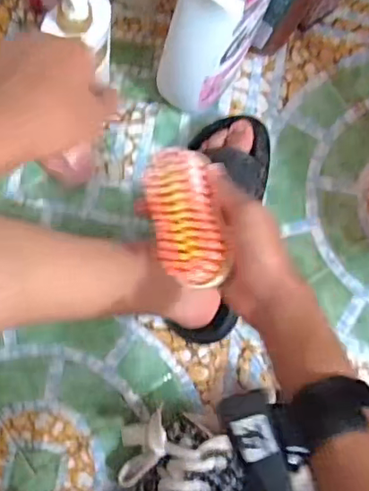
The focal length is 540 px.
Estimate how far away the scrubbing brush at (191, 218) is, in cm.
45.2
